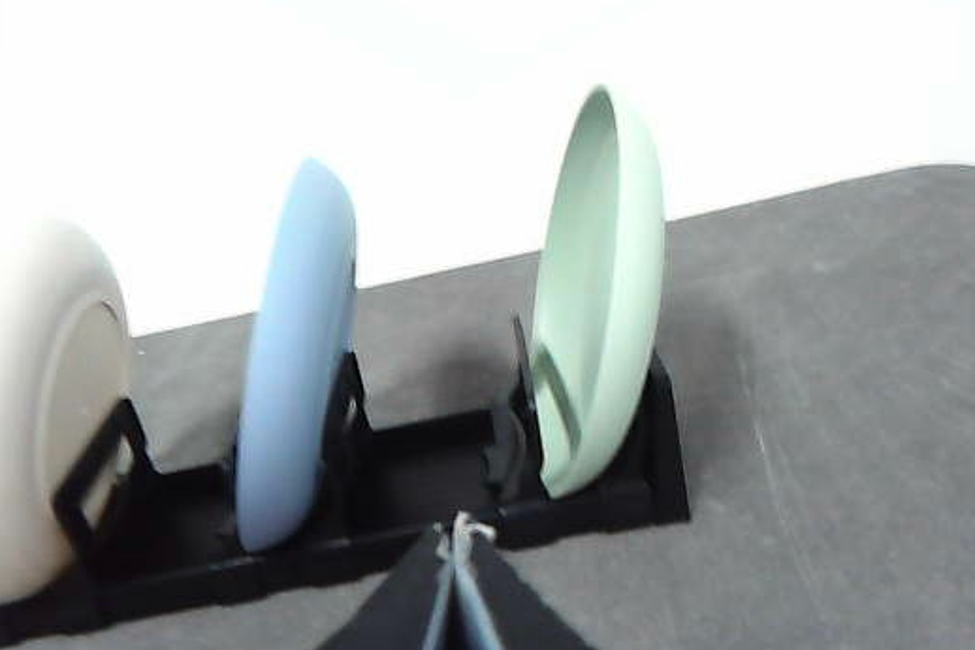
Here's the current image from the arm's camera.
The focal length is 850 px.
the blue plate at (298,355) approach depth from the fingertips = 218 mm
hand lateral shift for the blue plate at (298,355) = Left by 68 mm
the black plate rack at (411,487) L/R of the jaws = Left
TCP lateral offset to the yellow plate at (21,413) = Left by 192 mm
jaw tips to the yellow plate at (21,413) forward along the gripper's axis = 228 mm
the black plate rack at (411,487) offset from the gripper tips along pointing direction = 313 mm
